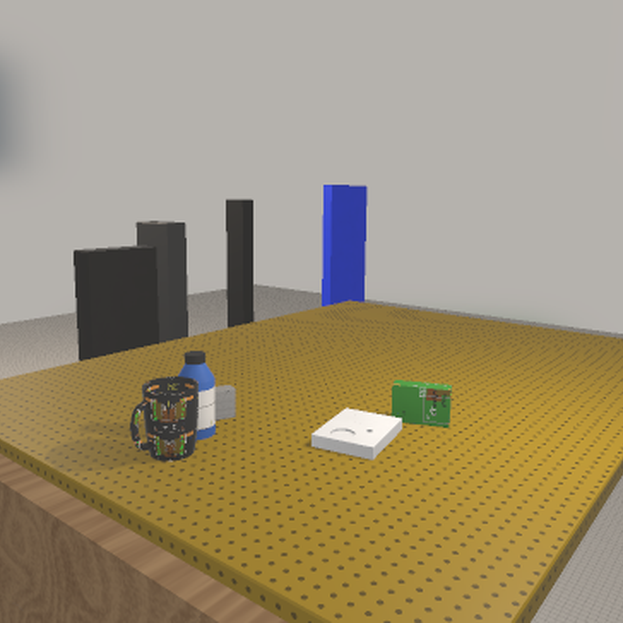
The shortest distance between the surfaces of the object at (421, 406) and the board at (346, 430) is 0.024 metres.
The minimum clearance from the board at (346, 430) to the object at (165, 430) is 0.158 metres.
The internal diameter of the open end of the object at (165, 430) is 0.071 metres.
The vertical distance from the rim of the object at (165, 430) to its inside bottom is 0.093 metres.
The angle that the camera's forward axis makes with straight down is 79 degrees.
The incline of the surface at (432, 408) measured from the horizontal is 90 degrees.
